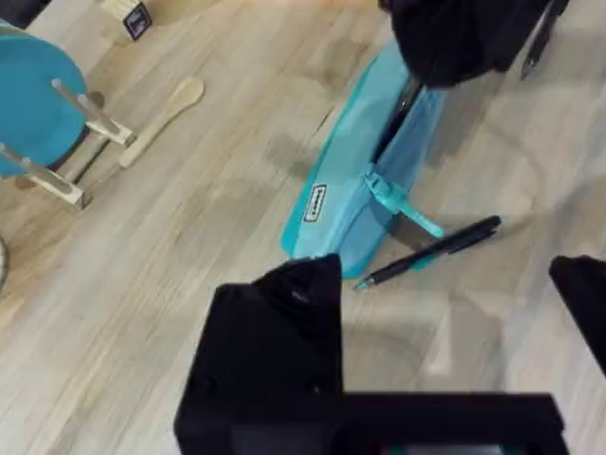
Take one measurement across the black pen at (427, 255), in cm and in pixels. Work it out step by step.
Physical size ≈ 14.2 cm
Opposite edges: (355, 288), (500, 222)
Apparent size = sqrt((500 - 355)^2 + (288 - 222)^2) = 159 px
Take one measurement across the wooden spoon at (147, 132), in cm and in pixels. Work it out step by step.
Physical size ≈ 11.0 cm
Opposite edges: (118, 162), (200, 81)
Apparent size = sqrt((200 - 118)^2 + (162 - 81)^2) = 115 px
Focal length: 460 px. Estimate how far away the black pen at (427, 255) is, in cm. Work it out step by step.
Depth = focal length * physical size / apparent size = 460 * 14.2 / 159 = 41.1 cm
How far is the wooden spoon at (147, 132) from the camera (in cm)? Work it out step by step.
Depth = focal length * physical size / apparent size = 460 * 11.0 / 115 = 44.0 cm
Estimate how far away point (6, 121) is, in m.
0.364
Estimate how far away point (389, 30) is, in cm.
47.6
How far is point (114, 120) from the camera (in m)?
0.441
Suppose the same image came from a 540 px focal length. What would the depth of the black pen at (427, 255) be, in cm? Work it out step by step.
Depth = focal length * physical size / apparent size = 540 * 14.2 / 159 = 48.2 cm
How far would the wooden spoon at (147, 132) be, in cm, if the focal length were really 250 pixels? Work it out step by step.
Depth = focal length * physical size / apparent size = 250 * 11.0 / 115 = 23.9 cm
